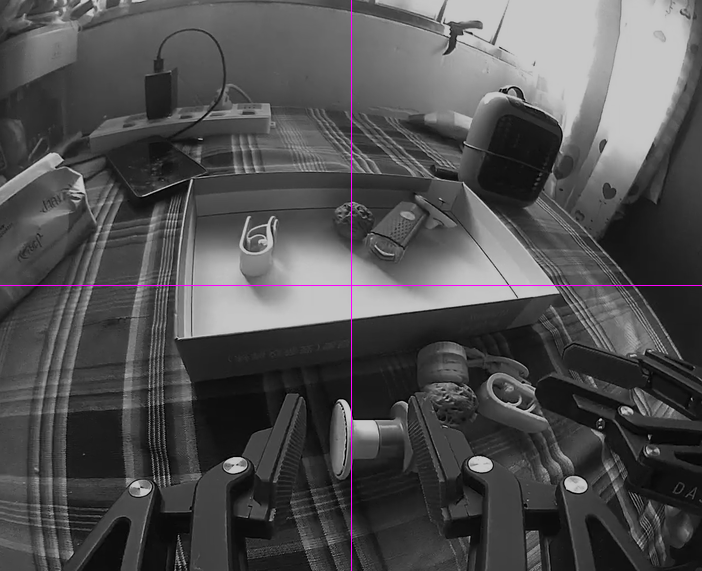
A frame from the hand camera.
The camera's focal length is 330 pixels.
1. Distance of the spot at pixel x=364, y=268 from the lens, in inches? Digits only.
8.9
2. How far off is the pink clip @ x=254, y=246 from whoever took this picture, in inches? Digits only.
8.0
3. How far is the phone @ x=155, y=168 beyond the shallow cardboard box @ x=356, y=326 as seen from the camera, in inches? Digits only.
4.7
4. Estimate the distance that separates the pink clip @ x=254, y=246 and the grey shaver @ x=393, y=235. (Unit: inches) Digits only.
3.7
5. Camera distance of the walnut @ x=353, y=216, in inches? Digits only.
9.1
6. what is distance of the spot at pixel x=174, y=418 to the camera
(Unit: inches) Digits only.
5.1
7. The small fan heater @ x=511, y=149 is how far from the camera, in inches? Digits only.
12.4
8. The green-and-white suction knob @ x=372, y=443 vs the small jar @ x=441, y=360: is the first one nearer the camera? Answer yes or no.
yes
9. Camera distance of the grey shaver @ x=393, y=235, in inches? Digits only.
8.7
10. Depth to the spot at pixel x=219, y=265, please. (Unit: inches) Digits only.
7.9
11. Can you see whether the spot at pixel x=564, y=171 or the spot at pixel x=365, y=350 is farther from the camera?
spot at pixel x=564, y=171
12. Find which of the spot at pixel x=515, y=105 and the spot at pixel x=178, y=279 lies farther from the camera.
spot at pixel x=515, y=105
